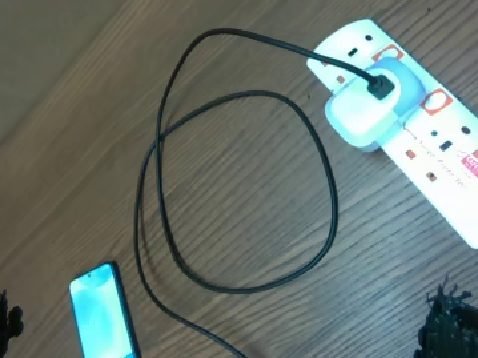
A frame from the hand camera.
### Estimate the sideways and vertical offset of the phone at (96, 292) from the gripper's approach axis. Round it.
14 cm to the left and 27 cm down

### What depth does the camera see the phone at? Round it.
49 cm

